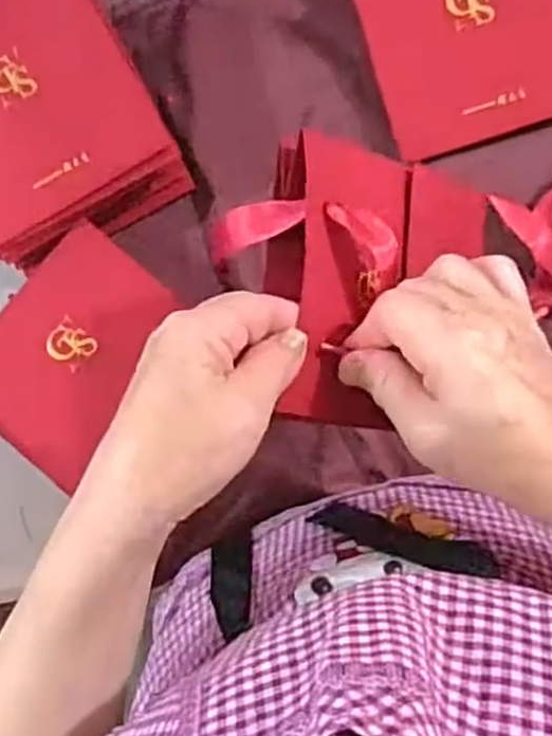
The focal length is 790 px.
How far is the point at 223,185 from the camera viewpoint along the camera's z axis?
1.821ft

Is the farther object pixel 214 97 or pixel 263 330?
pixel 214 97

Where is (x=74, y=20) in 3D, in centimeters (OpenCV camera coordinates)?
(-12.9, -22.3, 49.5)

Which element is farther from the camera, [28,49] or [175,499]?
[28,49]

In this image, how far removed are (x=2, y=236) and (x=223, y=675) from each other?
34.2cm

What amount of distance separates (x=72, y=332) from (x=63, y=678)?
25.4 cm

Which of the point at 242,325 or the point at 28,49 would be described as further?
the point at 28,49

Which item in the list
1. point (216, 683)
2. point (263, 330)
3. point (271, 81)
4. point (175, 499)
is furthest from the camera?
point (271, 81)

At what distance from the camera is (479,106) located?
0.533 meters

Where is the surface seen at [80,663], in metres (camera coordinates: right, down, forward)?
(-0.081, 0.122, 0.328)

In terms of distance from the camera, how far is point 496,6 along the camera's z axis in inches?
20.42

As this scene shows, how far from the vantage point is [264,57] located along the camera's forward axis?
560 millimetres

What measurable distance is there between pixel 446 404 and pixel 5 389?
31.8cm

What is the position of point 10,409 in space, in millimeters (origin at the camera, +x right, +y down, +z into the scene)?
(-179, 28, 525)

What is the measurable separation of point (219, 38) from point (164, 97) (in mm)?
59

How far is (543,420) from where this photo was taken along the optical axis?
31.7 cm

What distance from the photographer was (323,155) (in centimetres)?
37.3

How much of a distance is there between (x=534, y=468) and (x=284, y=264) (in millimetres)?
152

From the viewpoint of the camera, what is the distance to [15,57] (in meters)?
0.492

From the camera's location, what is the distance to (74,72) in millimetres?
497

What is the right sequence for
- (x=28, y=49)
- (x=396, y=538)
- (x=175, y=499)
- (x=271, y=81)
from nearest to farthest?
(x=175, y=499) < (x=396, y=538) < (x=28, y=49) < (x=271, y=81)

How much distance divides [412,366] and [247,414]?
0.244 feet

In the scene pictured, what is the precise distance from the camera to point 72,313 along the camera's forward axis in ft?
1.725
